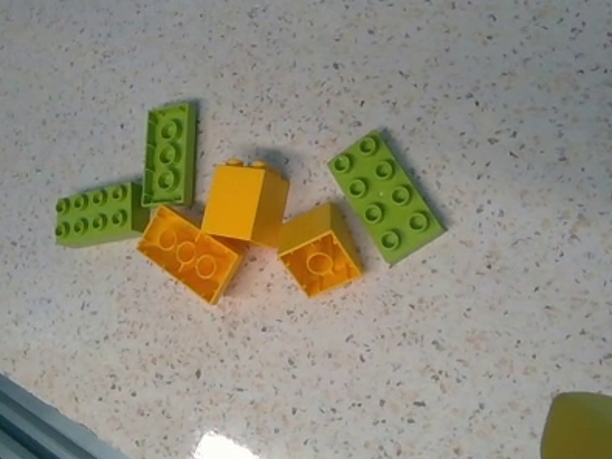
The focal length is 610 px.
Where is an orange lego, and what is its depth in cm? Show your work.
Pixel: (202, 261)
Endpoints: (175, 276), (202, 231)
Size in the image = √((202 − 175)² + (276 − 231)²) = 52 px
Real size ≈ 3.0 cm
Distance from the camera = focal length × real size ÷ size in the image = 610 × 3.0 ÷ 52 = 35.2 cm
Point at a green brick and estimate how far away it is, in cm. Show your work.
Pixel: (109, 214)
Endpoints: (95, 190), (105, 242)
Size in the image = √((105 − 95)² + (242 − 190)²) = 53 px
Real size ≈ 3.5 cm
Distance from the camera = focal length × real size ÷ size in the image = 610 × 3.5 ÷ 53 = 40.3 cm
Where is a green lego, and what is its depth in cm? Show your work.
Pixel: (402, 224)
Endpoints: (350, 147), (417, 248)
Size in the image = √((417 − 350)² + (248 − 147)²) = 121 px
Real size ≈ 6.3 cm
Distance from the camera = focal length × real size ÷ size in the image = 610 × 6.3 ÷ 121 = 31.8 cm
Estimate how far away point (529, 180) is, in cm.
28.2
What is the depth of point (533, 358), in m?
0.265
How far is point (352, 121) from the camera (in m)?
0.333
